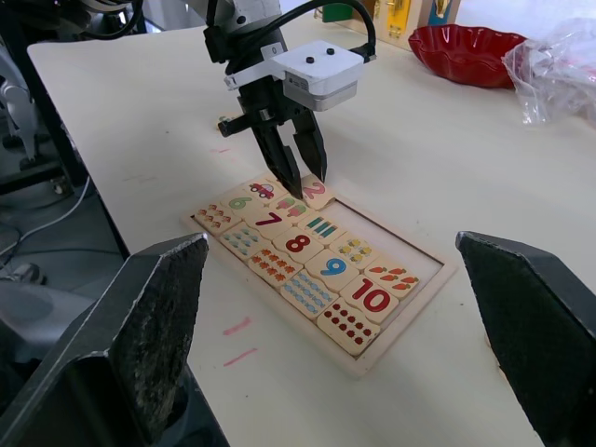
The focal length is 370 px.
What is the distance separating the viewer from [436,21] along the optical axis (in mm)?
672

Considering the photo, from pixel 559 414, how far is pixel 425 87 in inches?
22.40

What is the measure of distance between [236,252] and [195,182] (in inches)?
4.37

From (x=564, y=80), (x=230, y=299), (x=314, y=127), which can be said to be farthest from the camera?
(x=564, y=80)

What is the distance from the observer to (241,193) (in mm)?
344

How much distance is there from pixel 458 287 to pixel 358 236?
0.087m

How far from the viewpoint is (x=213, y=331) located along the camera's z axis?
0.791ft

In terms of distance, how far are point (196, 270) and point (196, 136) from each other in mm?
365

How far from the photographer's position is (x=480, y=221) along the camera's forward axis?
1.080ft

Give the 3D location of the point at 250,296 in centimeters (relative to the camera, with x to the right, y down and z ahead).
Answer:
(-3.5, 5.3, 26.2)

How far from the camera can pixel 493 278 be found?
0.084 metres

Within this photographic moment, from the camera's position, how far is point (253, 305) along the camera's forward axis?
256mm

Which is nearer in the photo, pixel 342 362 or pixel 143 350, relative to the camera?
pixel 143 350

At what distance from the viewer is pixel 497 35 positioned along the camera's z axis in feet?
2.105

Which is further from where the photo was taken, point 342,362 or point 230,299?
point 230,299

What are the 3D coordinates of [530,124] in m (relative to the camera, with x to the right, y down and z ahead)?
(0.306, -0.131, 0.475)

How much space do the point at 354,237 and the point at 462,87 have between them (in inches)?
15.68

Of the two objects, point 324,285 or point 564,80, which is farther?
point 564,80

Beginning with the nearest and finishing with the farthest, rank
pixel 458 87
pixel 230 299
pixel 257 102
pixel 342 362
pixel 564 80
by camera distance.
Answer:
pixel 342 362, pixel 230 299, pixel 257 102, pixel 564 80, pixel 458 87

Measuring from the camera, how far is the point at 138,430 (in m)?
0.062

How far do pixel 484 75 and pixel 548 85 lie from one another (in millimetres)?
84

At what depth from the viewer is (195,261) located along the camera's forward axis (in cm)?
9.3

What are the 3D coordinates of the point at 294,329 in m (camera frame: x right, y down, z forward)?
(-0.003, 0.071, 0.244)
